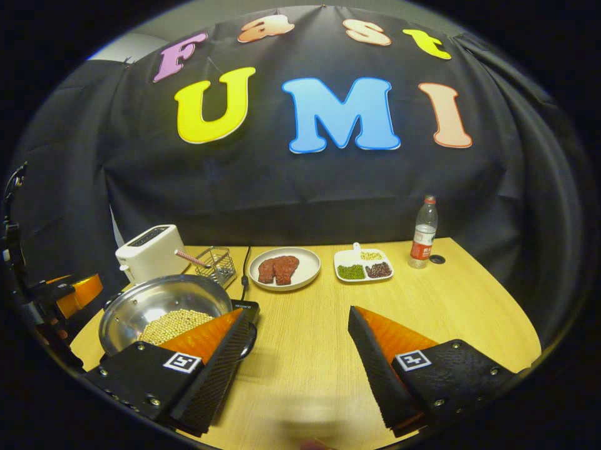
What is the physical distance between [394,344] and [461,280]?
505 mm

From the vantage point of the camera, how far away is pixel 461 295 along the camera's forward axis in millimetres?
347

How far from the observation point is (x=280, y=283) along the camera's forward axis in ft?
1.604

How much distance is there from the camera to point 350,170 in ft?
1.908

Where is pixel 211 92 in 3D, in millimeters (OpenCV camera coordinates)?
(-305, -529, 505)

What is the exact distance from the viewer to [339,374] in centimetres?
24.0

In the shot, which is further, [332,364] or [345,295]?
[345,295]

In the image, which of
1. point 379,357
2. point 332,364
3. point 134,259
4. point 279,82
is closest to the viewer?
point 379,357

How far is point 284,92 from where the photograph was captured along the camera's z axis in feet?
1.666

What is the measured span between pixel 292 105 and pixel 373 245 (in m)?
0.581

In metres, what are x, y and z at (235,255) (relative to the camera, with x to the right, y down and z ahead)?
(-0.225, 0.122, 0.670)

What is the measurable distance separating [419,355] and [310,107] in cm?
66.0

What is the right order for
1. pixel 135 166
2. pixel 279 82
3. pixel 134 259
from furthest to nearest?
pixel 135 166, pixel 279 82, pixel 134 259

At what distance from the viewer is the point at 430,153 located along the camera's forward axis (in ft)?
1.685

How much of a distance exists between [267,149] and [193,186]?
31.4 cm

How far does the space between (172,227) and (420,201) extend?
812 millimetres

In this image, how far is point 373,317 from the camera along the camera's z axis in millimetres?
117

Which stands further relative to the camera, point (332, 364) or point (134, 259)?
point (134, 259)

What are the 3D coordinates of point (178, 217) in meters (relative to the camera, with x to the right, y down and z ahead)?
(-0.483, -0.038, 0.700)

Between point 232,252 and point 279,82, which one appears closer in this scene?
point 279,82

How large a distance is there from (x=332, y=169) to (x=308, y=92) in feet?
0.968

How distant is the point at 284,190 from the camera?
632 millimetres

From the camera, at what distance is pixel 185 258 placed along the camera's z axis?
437 mm
